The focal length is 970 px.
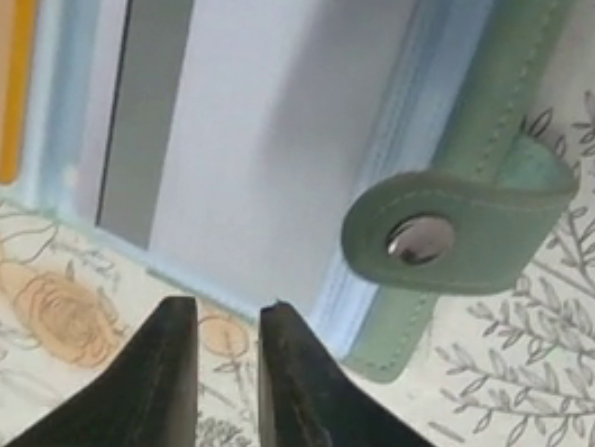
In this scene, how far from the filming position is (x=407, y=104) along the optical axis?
0.162 metres

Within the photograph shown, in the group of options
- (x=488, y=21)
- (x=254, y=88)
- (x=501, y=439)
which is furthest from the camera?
(x=501, y=439)

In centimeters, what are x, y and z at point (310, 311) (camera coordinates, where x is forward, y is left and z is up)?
(19.4, -0.2, -1.7)

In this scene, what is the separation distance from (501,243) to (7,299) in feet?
0.452

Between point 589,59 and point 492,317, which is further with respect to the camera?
point 492,317

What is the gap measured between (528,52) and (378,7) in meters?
0.025

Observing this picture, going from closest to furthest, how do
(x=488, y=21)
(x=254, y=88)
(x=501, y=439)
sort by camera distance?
(x=488, y=21) → (x=254, y=88) → (x=501, y=439)

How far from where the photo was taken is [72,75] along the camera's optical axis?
185 millimetres

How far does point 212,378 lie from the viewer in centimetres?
22.6

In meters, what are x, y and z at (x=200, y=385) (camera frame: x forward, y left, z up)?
(0.228, 0.023, -0.038)

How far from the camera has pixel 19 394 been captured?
257 mm

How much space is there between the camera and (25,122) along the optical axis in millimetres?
196

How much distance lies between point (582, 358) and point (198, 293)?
0.266 ft

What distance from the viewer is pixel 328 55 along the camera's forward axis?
0.532 feet

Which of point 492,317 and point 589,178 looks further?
point 492,317

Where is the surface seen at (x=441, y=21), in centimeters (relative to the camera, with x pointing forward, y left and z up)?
(15.2, -2.2, 3.1)

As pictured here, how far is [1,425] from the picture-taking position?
267 mm

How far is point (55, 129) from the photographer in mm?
194

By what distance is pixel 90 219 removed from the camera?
20.2 centimetres

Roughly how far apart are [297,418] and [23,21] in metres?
0.117

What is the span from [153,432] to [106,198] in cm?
11.1

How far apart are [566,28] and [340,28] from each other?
0.036 m
